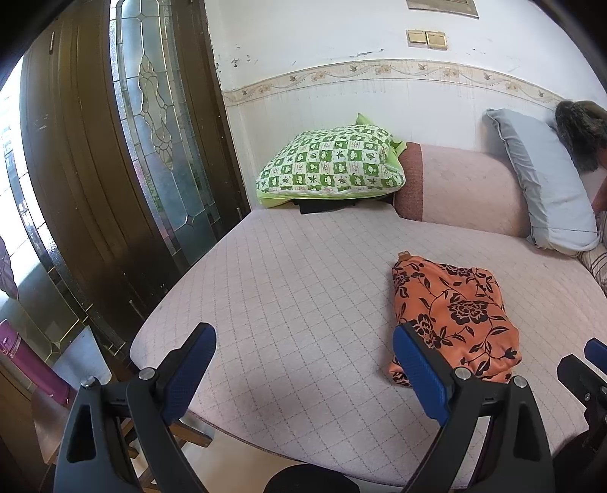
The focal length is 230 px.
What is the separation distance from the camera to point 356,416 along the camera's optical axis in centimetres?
27.3

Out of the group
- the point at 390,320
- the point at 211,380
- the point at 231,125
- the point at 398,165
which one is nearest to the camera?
the point at 211,380

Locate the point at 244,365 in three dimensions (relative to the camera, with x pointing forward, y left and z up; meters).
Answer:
(0.369, 0.101, -0.183)

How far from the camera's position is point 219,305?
50.1 cm

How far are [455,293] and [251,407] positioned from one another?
409 mm

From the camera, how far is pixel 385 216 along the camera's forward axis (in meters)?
0.73

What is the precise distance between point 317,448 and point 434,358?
282 mm

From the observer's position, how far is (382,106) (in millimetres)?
813

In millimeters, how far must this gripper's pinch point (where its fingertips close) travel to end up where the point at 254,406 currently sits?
272

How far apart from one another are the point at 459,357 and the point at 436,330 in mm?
62

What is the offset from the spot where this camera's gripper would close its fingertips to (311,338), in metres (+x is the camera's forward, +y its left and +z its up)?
(0.270, -0.016, -0.105)

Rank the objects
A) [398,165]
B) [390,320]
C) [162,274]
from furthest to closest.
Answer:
[162,274], [398,165], [390,320]

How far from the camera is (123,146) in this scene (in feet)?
2.02

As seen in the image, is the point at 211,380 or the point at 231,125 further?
the point at 231,125

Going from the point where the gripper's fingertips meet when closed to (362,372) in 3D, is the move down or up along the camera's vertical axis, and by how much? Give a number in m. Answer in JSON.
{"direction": "down", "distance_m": 0.142}

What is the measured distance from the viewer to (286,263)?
0.60 meters

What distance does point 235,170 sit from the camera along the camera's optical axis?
1.20m

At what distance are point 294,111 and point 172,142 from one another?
23.80 inches

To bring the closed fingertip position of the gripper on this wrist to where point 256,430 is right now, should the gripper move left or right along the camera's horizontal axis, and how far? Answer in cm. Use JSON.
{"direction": "left", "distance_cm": 6.8}

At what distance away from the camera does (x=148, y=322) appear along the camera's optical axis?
50.0cm

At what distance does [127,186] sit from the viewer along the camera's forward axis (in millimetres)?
681

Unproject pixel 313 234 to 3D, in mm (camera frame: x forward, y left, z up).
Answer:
(689, -34, 76)

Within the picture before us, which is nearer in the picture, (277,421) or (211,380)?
(277,421)

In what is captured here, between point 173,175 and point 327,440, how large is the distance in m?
1.08

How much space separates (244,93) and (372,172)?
3.075 ft

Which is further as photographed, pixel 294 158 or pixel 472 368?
pixel 294 158

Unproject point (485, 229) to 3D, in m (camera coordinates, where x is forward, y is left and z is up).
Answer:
(0.611, -0.624, 0.106)
